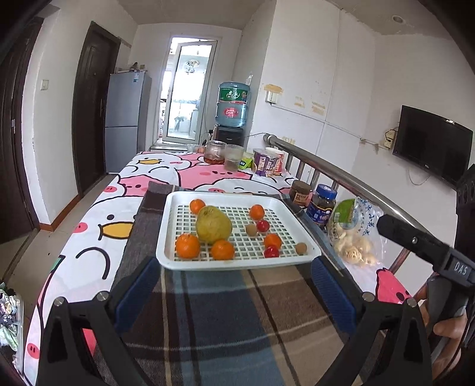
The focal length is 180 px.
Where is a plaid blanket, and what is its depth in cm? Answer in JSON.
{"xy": [249, 327], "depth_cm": 21.8}
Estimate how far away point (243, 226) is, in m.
0.43
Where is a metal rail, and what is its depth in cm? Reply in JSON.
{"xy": [340, 177], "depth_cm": 63.8}
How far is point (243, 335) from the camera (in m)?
0.20
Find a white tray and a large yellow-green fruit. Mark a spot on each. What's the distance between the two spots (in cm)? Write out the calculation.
White tray: at (178, 220), depth ≈ 40.0 cm
Large yellow-green fruit: at (213, 224), depth ≈ 31.7 cm
Difference across the image ≈ 9.0 cm
Depth difference = 40.0 - 31.7 = 8.3 cm
Straight-line distance = √(difference across the image² + depth difference²) = √(9.0² + 8.3²) = 12.2 cm
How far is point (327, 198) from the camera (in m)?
0.46
